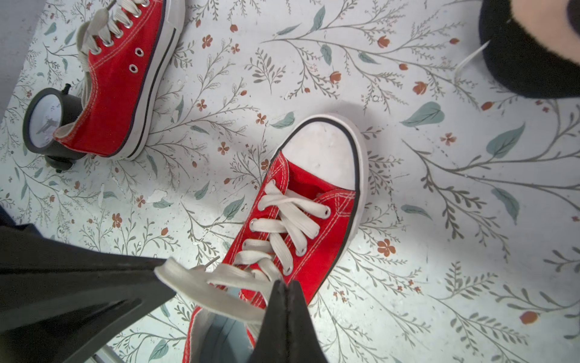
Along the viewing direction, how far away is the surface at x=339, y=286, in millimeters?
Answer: 187
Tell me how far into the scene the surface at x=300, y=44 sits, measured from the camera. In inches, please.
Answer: 8.8
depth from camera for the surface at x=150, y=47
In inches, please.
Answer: 9.6
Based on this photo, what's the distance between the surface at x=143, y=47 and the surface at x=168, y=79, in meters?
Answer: 0.041
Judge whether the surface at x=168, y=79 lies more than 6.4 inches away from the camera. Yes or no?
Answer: yes
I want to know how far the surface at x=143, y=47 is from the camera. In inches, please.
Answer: 9.3
